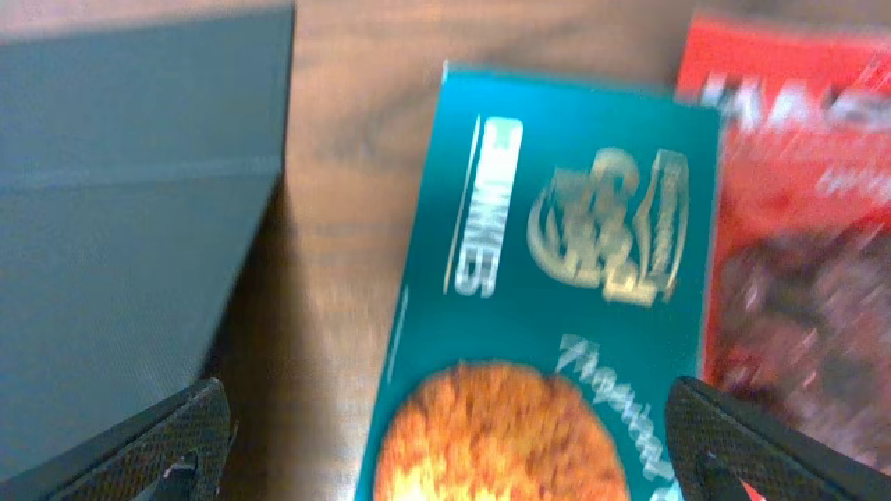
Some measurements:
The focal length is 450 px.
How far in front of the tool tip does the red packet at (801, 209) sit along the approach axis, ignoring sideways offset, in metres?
0.050 metres.
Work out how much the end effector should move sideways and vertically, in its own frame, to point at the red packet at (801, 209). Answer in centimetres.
Right: 10.2 centimetres, up: 2.8 centimetres.
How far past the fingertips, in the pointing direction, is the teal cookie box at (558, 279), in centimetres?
3.2 centimetres.
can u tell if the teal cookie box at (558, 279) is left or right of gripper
Right.
